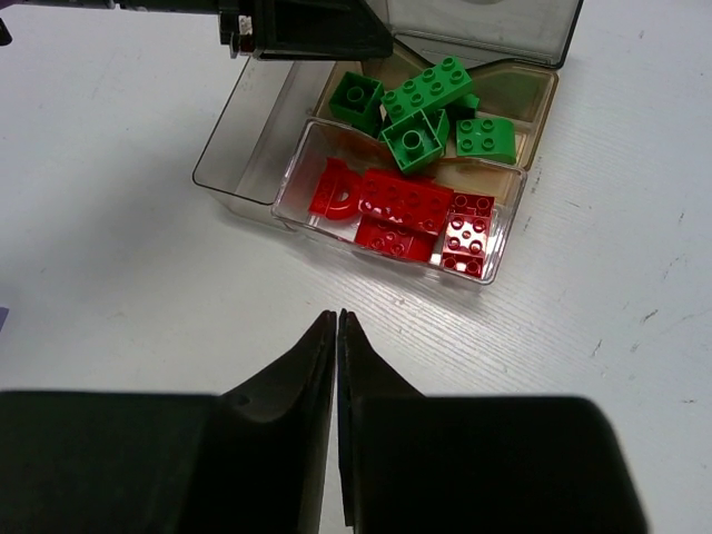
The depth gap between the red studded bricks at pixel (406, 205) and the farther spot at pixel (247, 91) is 5.5 cm.
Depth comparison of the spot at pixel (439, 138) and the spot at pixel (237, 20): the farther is the spot at pixel (439, 138).
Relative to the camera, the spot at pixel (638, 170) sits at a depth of 33.5 cm.
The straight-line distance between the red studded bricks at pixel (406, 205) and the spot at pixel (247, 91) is 17.4 cm.
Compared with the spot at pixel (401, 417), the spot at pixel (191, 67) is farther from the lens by 40.9 cm.
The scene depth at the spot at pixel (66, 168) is 43.9 cm.
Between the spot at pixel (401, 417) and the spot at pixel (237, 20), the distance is 25.5 cm.
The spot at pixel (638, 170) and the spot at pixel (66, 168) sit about 52.5 cm from each other.
